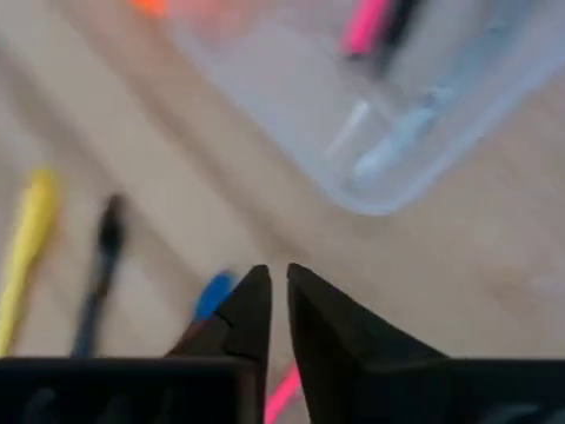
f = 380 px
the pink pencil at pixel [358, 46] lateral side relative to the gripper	right
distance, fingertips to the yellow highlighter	16.0 centimeters
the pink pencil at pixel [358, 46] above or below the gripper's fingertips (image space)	above
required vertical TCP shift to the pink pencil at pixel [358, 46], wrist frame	up: 6.6 centimeters
